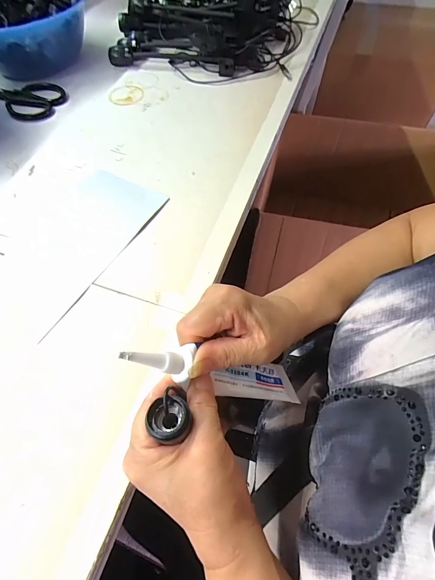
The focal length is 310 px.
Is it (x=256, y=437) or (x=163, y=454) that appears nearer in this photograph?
(x=163, y=454)

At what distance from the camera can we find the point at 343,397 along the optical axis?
8.65 inches

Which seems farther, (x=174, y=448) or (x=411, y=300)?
(x=411, y=300)

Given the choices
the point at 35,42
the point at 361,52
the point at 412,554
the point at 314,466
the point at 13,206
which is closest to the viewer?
the point at 412,554

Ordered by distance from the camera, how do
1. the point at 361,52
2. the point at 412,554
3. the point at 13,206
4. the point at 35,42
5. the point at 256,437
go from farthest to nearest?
the point at 361,52
the point at 35,42
the point at 13,206
the point at 256,437
the point at 412,554

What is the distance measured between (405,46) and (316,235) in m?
0.90

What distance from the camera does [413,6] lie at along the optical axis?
4.391 ft

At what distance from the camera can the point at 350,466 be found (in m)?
0.20

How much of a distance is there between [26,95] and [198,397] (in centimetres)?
59.6

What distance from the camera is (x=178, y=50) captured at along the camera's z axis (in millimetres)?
576

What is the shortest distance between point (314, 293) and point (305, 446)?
129 mm

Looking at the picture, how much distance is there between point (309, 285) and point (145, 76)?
0.50 m

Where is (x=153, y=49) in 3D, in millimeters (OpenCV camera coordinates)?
(-116, -422, 583)

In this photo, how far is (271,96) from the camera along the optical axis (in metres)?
0.54

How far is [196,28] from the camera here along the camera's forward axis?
590 millimetres

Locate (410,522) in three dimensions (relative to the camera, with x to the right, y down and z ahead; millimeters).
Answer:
(92, 113, 151)

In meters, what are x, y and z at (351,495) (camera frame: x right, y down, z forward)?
(0.077, 0.120, 0.180)

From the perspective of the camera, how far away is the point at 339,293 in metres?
0.29

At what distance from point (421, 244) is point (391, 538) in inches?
10.00

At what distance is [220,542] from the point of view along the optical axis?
16.9 cm

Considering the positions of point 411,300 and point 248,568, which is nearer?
point 248,568

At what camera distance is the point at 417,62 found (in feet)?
3.86

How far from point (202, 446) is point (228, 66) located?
23.43 inches
